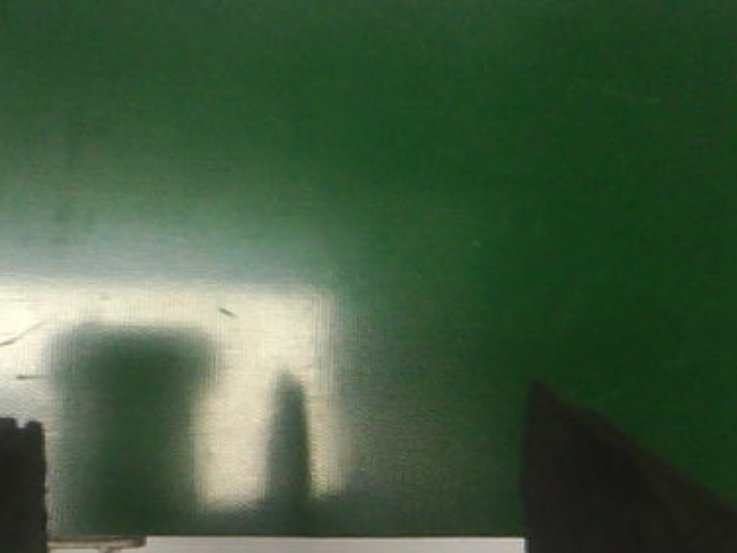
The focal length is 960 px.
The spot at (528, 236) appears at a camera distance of 0.248 m.
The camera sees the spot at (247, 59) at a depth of 0.237 m.
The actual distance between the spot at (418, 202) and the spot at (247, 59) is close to 0.056 m.
